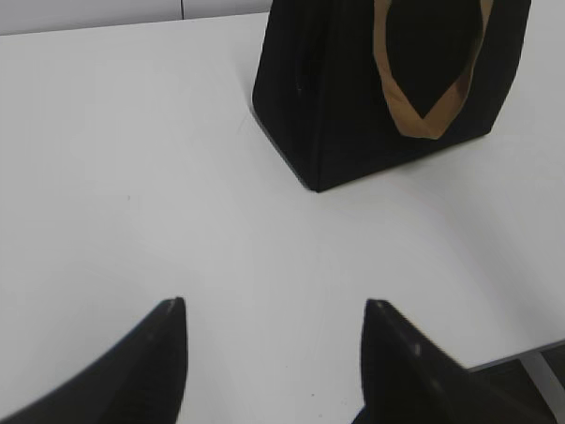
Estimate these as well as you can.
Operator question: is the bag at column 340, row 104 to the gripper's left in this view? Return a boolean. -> False
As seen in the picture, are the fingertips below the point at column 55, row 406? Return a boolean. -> False.
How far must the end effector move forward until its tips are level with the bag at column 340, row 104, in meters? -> Approx. 0.321 m.
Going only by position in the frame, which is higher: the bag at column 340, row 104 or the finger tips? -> The bag at column 340, row 104.
